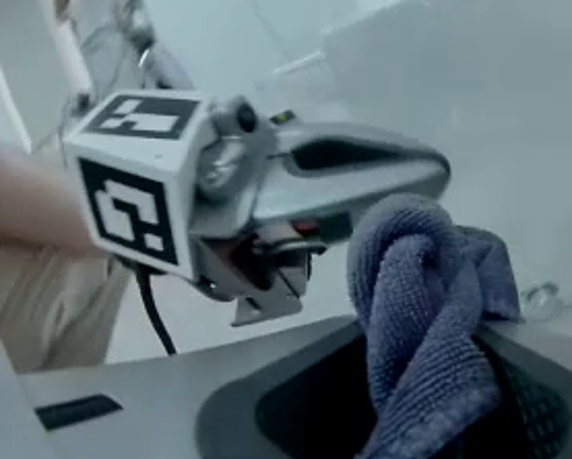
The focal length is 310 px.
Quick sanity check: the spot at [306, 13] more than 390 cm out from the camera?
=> No
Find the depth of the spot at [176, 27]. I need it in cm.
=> Close to 231.6 cm.
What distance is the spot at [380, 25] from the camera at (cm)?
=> 19.7 cm.
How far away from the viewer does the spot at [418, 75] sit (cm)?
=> About 20.7 cm.
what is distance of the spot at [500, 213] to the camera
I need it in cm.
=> It's 26.5 cm away.
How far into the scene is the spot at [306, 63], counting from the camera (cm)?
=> Roughly 111.7 cm from the viewpoint.
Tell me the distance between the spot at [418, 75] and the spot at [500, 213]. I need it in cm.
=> Straight line: 17.0 cm.
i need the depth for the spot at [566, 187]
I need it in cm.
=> Looks like 21.7 cm.
